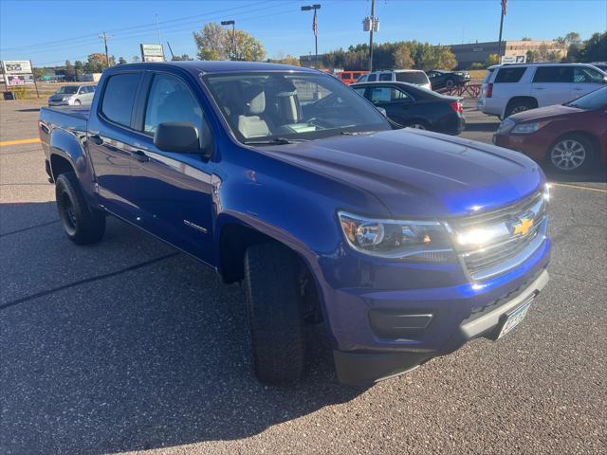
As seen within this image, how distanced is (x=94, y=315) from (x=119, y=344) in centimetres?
54

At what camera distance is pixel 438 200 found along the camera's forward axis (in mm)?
2186

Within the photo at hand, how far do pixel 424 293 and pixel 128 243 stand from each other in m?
3.92

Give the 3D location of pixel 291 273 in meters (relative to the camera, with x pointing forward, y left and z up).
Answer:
(2.49, 0.06, -0.24)

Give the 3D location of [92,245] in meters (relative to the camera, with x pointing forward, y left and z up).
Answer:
(5.11, 2.24, -0.19)

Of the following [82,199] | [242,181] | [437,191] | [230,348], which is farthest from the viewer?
[82,199]

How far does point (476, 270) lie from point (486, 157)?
0.89 meters

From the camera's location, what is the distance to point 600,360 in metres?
2.97

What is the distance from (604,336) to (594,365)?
396mm

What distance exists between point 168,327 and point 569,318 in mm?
2892

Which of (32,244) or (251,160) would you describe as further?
(32,244)

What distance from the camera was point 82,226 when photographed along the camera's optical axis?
16.0ft

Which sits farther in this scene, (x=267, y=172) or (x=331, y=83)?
(x=331, y=83)

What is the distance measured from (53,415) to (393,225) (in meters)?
2.07

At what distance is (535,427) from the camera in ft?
8.02

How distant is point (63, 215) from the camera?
522 centimetres

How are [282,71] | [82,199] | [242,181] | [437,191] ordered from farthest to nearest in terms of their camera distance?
[82,199] → [282,71] → [242,181] → [437,191]

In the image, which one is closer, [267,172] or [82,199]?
[267,172]

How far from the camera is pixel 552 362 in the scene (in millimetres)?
2965

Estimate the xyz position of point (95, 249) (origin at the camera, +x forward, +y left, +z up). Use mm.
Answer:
(5020, 2175, -233)

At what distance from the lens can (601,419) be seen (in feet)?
8.18

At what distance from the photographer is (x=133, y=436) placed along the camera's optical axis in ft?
8.00

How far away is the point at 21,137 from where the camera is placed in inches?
621
